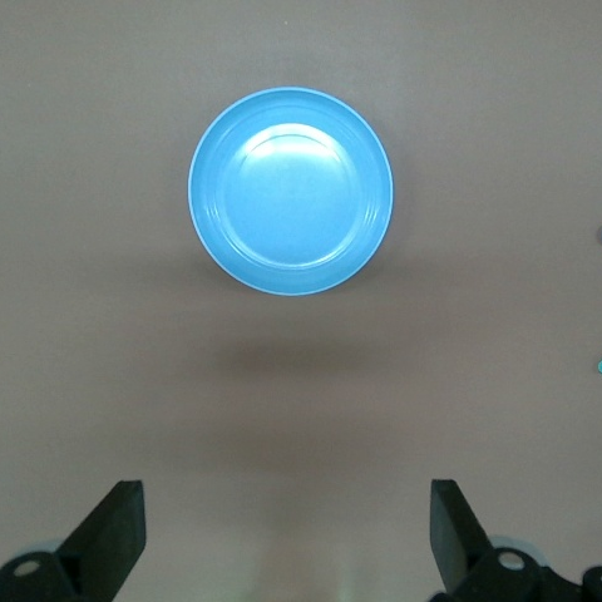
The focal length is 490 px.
fingertips—the blue plate at (x=292, y=191) distance in meters? Round it.
Answer:
about 0.37 m
